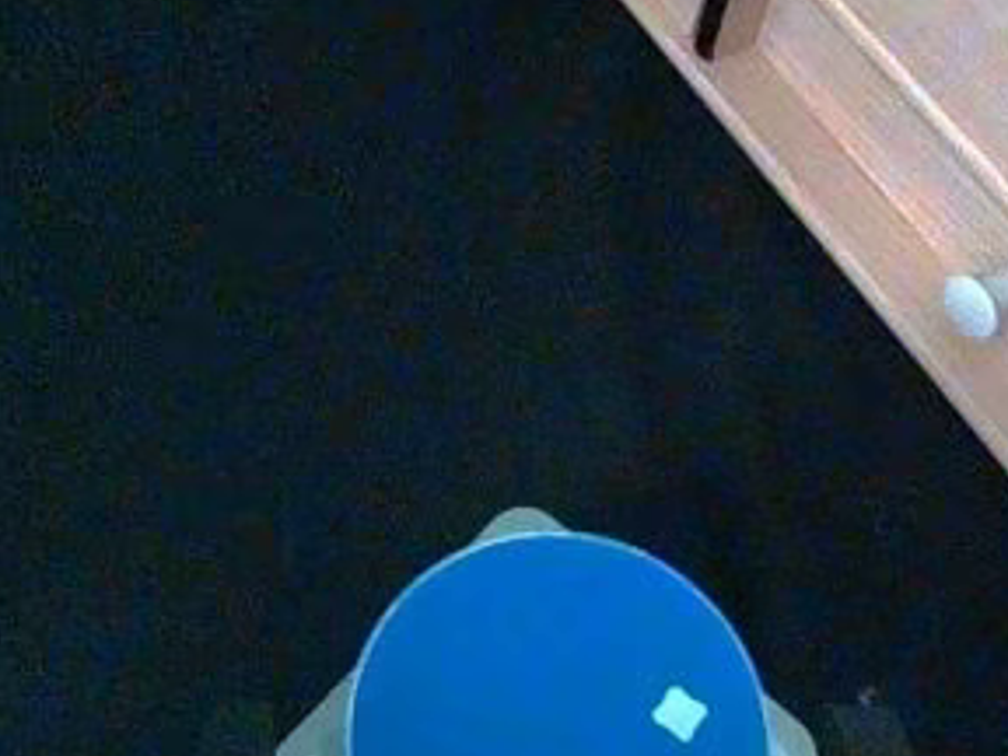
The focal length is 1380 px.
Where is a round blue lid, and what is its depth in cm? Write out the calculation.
Position in the image: (554, 708)
Opposite edges: (348, 747), (764, 747)
Apparent size = 764 - 348 = 416 px
Physical size ~ 5.1 cm
Distance from the camera = focal length * physical size / apparent size = 1380 * 5.1 / 416 = 16.9 cm
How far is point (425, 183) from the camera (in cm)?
27.8
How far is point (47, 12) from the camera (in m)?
0.29
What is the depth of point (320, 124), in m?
0.28
